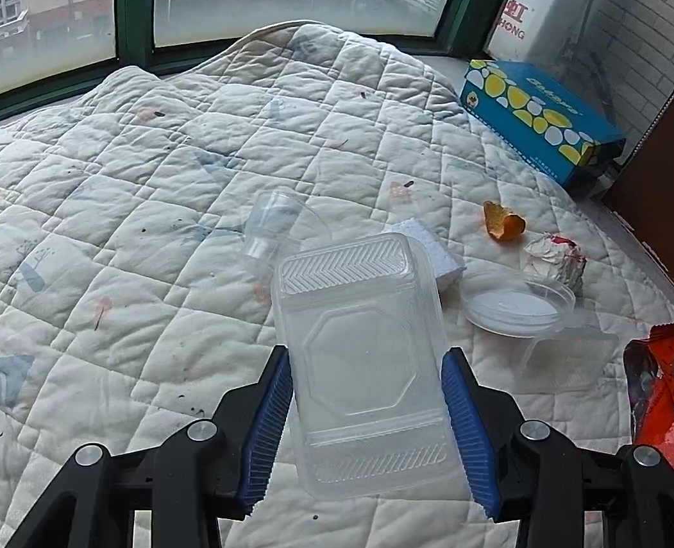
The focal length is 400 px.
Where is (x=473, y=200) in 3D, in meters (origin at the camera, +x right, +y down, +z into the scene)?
(0.147, -0.079, 0.403)

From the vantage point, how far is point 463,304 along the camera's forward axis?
1.043ft

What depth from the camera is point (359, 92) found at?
0.499 m

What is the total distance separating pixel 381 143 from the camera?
0.441 m

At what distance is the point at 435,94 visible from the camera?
0.522 meters

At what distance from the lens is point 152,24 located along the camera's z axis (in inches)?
17.02

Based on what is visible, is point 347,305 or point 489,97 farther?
point 489,97

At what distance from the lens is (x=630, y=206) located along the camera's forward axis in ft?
1.445

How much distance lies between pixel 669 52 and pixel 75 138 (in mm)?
1357

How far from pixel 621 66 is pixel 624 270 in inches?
35.47

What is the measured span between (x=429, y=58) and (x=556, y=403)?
673 mm

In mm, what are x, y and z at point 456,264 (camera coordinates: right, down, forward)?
(94, -7, 301)

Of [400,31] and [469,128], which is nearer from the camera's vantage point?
[469,128]

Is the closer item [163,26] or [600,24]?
[163,26]

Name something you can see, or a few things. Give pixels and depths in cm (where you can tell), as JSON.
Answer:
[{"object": "blue tissue box", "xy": [539, 117], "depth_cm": 43.6}, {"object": "clear plastic clamshell box", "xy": [360, 328]}, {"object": "orange peel", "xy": [501, 224], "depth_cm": 36.2}, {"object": "crumpled paper ball", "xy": [555, 256], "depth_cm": 31.7}, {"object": "white foam block", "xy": [431, 248]}, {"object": "round clear tub", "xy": [517, 306]}]

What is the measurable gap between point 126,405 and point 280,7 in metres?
0.596

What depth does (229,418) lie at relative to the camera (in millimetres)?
83

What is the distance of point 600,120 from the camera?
0.466 meters
